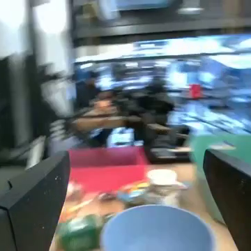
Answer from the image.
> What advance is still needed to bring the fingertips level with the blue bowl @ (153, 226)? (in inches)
Roughly 7.6 inches ahead of the tips.
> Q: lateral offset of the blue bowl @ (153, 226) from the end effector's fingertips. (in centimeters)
Just about 4.3 centimeters to the right.
